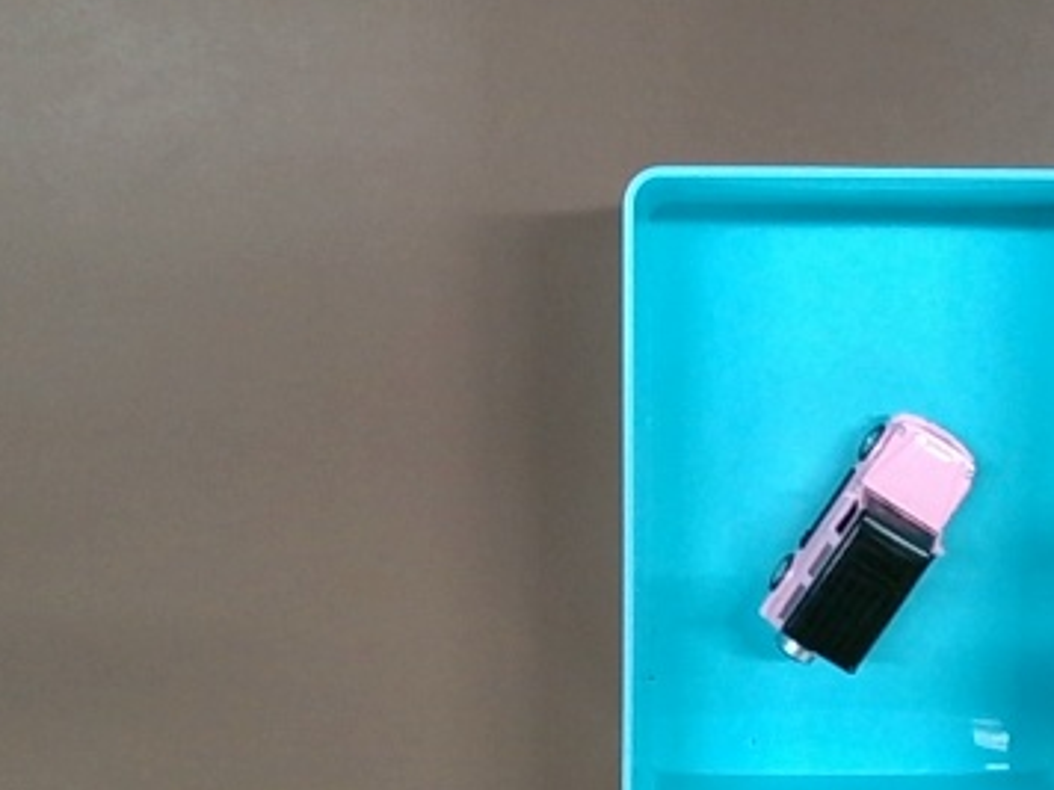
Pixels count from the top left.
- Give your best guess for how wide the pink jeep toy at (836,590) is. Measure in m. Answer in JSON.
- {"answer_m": 0.054}
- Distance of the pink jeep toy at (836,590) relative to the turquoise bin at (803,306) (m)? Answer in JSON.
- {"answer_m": 0.141}
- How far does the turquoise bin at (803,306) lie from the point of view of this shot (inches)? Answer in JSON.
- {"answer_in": 22.6}
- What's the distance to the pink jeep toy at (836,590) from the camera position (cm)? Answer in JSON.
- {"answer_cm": 54.6}
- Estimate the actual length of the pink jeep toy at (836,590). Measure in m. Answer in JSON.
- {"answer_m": 0.131}
